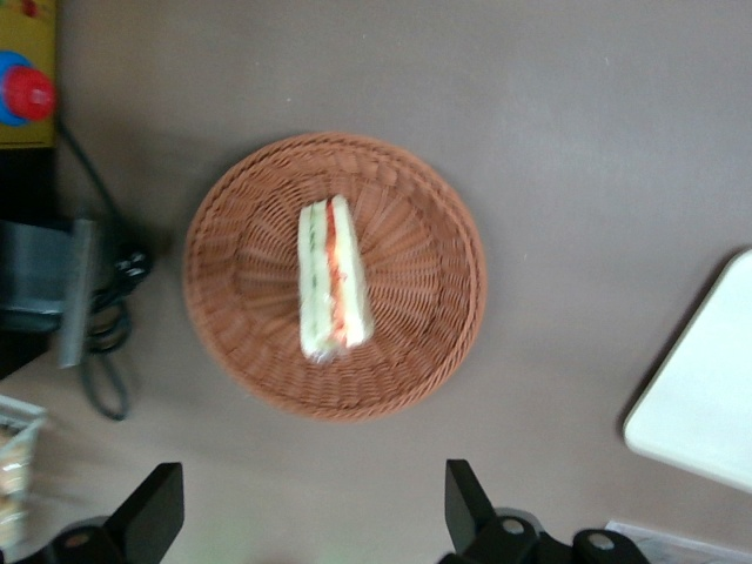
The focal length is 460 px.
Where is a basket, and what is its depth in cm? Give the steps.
Pixel: (447, 252)
Opposite edges: (230, 169), (442, 382)
Size in the image = sqrt((442 - 230)^2 + (382 - 169)^2) = 301 px
Actual size: about 29.0 cm
Distance from the camera = focal length * actual size / size in the image = 460 * 29.0 / 301 = 44.3 cm
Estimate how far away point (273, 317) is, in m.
0.494
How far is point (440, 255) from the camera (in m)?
0.467
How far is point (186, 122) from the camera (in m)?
0.445
